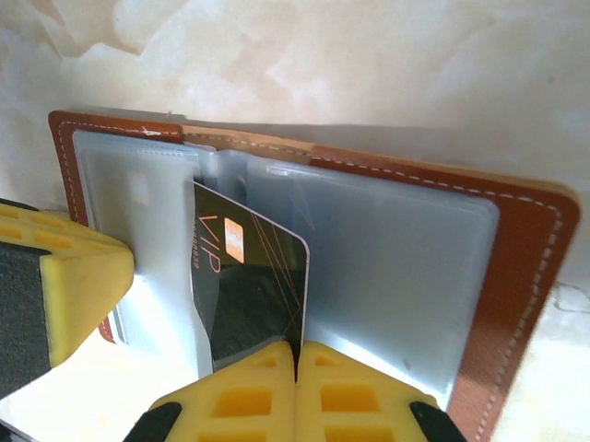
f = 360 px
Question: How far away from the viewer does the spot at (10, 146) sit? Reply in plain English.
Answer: Close to 15.0cm.

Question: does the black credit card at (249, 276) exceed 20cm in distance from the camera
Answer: No

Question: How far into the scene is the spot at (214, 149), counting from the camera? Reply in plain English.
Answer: Roughly 10.7cm.

